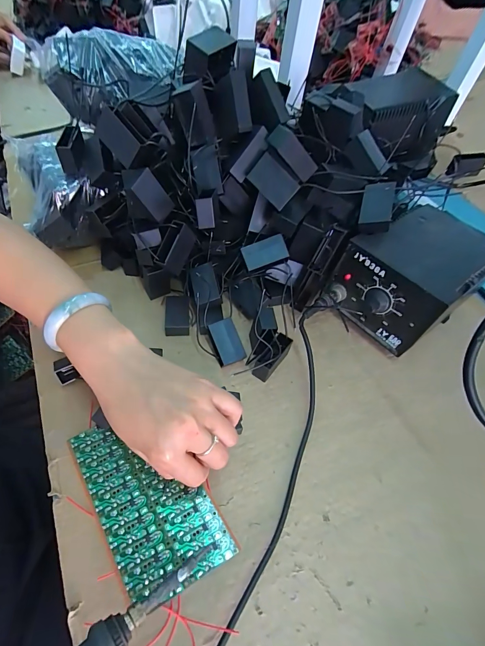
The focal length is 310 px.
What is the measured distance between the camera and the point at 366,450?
0.312 meters

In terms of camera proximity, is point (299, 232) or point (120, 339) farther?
point (299, 232)

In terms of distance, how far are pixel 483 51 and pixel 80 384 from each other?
30.67 inches

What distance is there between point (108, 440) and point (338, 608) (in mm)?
236

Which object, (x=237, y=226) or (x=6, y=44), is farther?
(x=6, y=44)

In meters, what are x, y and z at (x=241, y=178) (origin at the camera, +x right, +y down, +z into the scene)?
(-0.007, -0.144, 0.357)

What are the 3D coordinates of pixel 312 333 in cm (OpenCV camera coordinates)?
(7.8, 1.9, 39.2)

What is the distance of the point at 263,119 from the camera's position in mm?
350

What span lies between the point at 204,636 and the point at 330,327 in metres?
0.328

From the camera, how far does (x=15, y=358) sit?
712 millimetres

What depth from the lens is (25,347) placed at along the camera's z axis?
2.410 feet

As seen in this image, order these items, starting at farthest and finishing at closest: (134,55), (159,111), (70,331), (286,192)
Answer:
(134,55), (159,111), (286,192), (70,331)

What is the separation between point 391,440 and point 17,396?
0.791 meters

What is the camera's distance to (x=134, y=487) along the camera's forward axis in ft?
0.820

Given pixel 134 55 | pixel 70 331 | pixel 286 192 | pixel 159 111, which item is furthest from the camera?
pixel 134 55

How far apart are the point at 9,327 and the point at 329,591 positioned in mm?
848

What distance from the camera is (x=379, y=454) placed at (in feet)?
1.022

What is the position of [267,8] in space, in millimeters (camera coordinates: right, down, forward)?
(42, -735, 892)

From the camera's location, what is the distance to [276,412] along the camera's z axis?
32.5 centimetres

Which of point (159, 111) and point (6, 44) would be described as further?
point (6, 44)

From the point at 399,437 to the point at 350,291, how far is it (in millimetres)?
162

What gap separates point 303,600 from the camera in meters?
0.227

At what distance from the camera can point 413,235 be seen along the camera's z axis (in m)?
0.368
